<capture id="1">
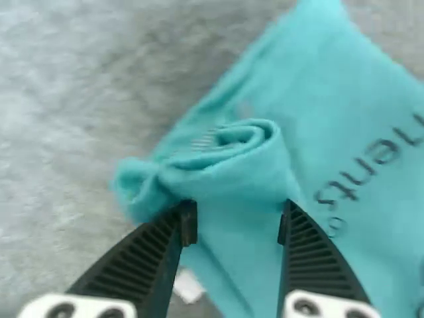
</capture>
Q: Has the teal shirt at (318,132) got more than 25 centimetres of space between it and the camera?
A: No.
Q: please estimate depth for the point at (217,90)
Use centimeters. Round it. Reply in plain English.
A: Measured from the camera, the point at (217,90) is 14 centimetres away.
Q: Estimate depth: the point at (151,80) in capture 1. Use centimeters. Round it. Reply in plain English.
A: The camera depth at the point at (151,80) in capture 1 is 15 centimetres.
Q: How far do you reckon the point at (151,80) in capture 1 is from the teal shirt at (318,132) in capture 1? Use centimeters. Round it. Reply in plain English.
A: The estimated distance from the teal shirt at (318,132) in capture 1 to the point at (151,80) in capture 1 is 9 centimetres.
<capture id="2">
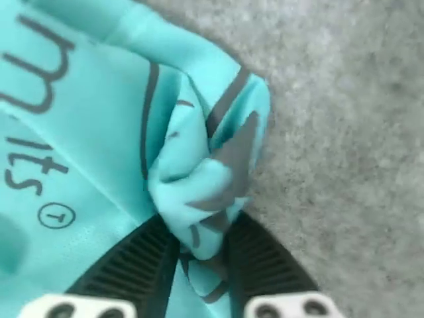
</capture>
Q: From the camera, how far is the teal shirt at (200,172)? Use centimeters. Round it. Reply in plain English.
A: The picture puts the teal shirt at (200,172) at a depth of 10 centimetres.
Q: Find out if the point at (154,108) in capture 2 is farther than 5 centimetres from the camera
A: Yes.
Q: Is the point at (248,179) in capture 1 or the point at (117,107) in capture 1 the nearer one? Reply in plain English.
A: Between the point at (248,179) in capture 1 and the point at (117,107) in capture 1, the one that comes first in depth is the point at (248,179) in capture 1.
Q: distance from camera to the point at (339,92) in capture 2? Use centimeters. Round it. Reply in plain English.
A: The z-distance from the camera to the point at (339,92) in capture 2 is 10 centimetres.
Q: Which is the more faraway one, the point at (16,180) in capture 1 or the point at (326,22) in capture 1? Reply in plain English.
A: From the camera's viewpoint, the farther of the point at (16,180) in capture 1 and the point at (326,22) in capture 1 is the point at (16,180) in capture 1.
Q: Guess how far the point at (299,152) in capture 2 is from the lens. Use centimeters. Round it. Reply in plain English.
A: Judging by eye, the point at (299,152) in capture 2 is 11 centimetres from the camera.
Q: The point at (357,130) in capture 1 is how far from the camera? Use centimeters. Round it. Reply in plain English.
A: Along the camera's viewing axis, the point at (357,130) in capture 1 is 14 centimetres out.
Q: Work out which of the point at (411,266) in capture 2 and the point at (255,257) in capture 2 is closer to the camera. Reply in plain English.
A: Comparing how far the point at (411,266) in capture 2 and the point at (255,257) in capture 2 are from the camera, the nearer is the point at (255,257) in capture 2.
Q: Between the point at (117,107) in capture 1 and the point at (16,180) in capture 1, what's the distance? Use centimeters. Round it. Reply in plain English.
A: The vector from the point at (117,107) in capture 1 to the point at (16,180) in capture 1 has a length of 7 centimetres.
